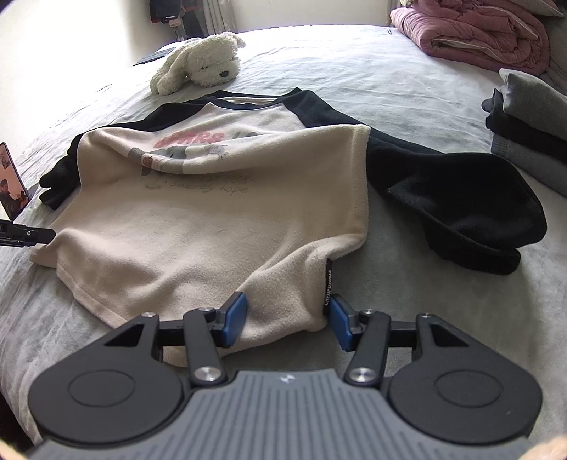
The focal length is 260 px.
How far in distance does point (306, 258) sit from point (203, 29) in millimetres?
2783

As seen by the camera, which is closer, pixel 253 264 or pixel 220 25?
pixel 253 264

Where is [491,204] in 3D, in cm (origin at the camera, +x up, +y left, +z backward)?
(2.3, -15.3, -15.1)

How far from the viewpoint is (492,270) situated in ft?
0.49

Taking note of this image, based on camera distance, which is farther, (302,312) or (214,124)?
(214,124)

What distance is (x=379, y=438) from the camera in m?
0.04

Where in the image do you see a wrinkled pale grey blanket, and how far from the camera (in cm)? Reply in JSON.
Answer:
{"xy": [372, 71], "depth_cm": 44.9}

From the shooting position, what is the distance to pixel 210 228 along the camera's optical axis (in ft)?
0.71

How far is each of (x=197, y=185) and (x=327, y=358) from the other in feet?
0.67

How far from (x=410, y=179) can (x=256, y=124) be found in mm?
222

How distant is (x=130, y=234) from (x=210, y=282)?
0.406 feet

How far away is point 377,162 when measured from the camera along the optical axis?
20.9cm

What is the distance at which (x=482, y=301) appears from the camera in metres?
0.14

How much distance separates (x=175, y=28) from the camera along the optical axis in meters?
1.79

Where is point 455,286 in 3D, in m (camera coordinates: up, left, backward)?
(-0.036, -0.119, -0.154)

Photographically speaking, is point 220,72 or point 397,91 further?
point 220,72

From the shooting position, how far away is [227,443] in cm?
3.6

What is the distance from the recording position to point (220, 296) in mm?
153
